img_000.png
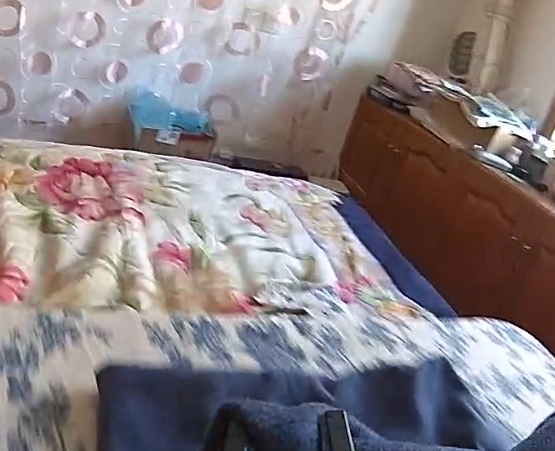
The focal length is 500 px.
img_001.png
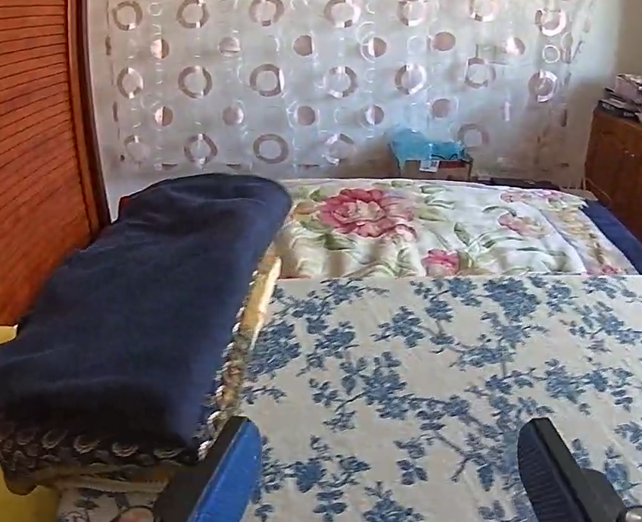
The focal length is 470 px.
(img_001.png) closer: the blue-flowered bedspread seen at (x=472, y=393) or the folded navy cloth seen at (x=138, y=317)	The folded navy cloth
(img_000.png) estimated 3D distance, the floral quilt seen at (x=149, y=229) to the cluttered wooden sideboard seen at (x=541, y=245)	114 centimetres
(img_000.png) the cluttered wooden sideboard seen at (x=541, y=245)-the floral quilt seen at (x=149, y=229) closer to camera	The floral quilt
